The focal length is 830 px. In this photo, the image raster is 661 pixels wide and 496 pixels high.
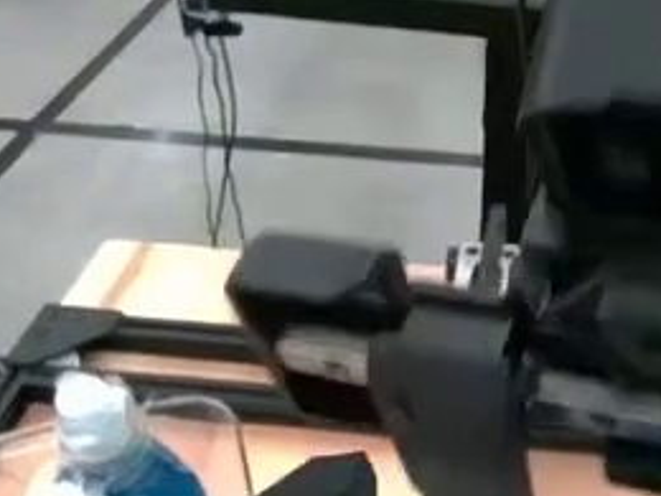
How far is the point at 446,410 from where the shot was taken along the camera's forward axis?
146mm

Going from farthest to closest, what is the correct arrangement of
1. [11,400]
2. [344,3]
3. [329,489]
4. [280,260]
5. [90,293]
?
1. [344,3]
2. [90,293]
3. [11,400]
4. [280,260]
5. [329,489]

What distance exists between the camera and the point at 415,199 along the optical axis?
225.2 cm

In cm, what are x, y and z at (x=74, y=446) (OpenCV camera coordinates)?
(-10.3, 8.2, 34.9)

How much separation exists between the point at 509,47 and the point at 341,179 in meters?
1.560

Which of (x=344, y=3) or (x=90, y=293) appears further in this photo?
(x=344, y=3)

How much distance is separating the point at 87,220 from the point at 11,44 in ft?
4.089

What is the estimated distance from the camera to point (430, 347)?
148 mm

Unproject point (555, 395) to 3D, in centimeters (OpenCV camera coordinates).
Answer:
(4.5, 3.0, 15.9)

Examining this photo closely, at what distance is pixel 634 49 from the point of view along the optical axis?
0.382 ft

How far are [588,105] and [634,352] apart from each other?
5.4cm

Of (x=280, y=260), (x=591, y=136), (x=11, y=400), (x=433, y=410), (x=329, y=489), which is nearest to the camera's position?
(x=329, y=489)

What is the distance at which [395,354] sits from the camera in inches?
5.97

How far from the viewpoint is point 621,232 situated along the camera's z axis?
0.477 feet

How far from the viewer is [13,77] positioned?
119.16 inches

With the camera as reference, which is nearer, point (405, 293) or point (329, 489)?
point (329, 489)

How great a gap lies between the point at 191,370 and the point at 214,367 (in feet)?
0.051

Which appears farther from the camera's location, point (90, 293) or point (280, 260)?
point (90, 293)

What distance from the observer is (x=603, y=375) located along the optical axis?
0.512 ft

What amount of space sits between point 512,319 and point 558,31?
0.055m

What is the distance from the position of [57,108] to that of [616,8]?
2.876 meters

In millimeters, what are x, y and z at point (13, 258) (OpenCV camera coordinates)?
(-777, 32, 2193)

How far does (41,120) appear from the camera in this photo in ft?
9.083
